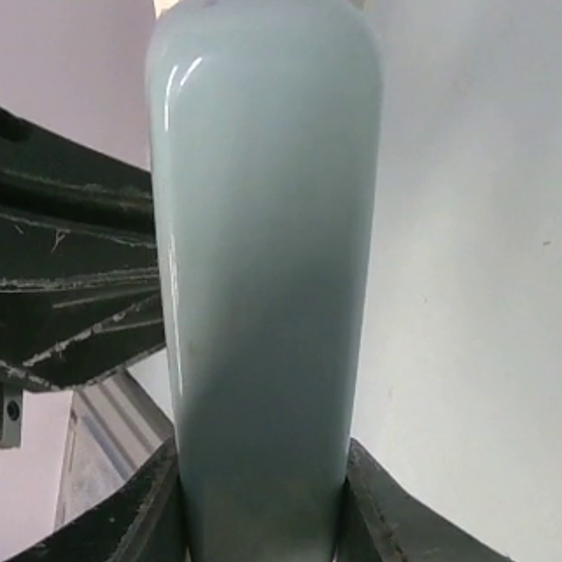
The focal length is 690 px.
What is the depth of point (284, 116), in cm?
8.4
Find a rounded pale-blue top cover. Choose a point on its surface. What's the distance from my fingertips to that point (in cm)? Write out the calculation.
Where the fingertips would meet: pixel (265, 450), depth ~ 14.9 cm
Rounded pale-blue top cover: pixel (259, 210), depth ~ 9.1 cm
Forward = object depth - fingertip depth = 9.1 - 14.9 = -5.8 cm
Right of the fingertips ~ 0.0 cm
Down from the fingertips ~ -3.8 cm
Distance = sqrt(forward**2 + right**2 + down**2) = sqrt((-5.8)**2 + 0.0**2 + (-3.8)**2) = 6.9 cm
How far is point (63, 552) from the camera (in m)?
0.083
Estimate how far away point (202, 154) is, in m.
0.087
